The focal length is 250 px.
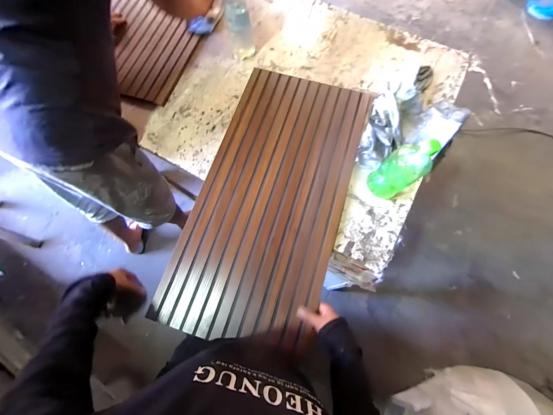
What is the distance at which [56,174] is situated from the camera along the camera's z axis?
0.630 meters

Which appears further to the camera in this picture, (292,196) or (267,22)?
(267,22)

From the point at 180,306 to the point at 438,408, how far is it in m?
1.159

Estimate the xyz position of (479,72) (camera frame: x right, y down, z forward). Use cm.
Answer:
(145.6, -97.1, 180.9)

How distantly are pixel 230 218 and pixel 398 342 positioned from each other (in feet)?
4.227

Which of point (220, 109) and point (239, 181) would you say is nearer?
point (239, 181)

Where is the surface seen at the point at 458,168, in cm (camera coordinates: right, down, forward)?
(116.0, -24.8, 160.6)

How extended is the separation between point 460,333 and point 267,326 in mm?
1337

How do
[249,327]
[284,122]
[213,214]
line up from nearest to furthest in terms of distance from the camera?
[249,327], [213,214], [284,122]

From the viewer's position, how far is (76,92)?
0.556 m

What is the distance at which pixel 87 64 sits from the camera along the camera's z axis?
1.813 ft

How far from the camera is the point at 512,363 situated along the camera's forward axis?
4.324ft

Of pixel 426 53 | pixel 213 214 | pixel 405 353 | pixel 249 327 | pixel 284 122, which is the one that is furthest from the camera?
pixel 405 353

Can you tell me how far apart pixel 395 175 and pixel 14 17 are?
78.3cm

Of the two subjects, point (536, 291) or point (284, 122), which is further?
point (536, 291)

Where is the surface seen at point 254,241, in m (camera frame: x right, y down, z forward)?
(-0.055, 0.084, 0.629)

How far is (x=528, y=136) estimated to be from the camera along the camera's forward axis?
1437 millimetres

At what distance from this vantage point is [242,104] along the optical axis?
757mm

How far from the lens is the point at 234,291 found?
59.7 cm

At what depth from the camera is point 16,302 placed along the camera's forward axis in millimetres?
1062

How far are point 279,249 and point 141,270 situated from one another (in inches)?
45.89

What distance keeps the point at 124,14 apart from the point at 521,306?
7.862 ft

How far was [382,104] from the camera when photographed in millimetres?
710
